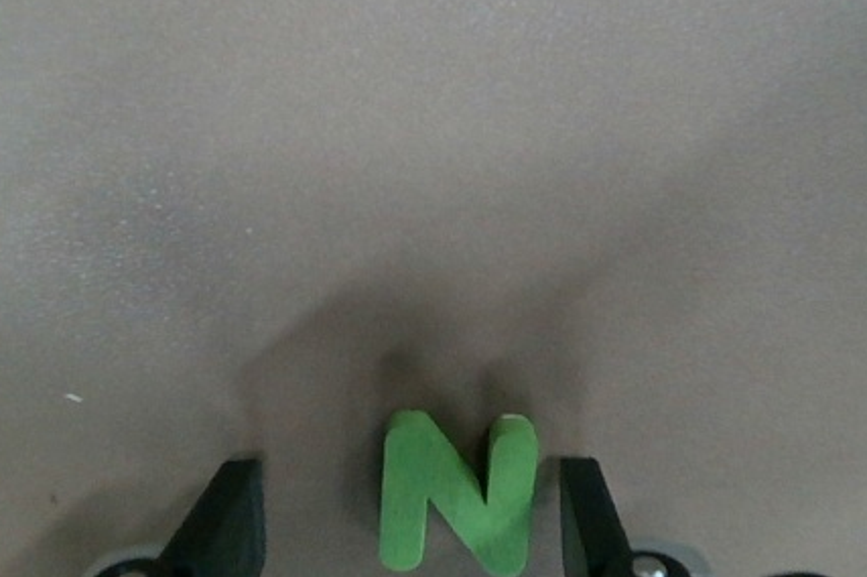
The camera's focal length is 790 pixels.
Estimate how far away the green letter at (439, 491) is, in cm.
14.7
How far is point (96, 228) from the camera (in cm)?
15.2
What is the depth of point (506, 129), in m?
0.15
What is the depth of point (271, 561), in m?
0.16
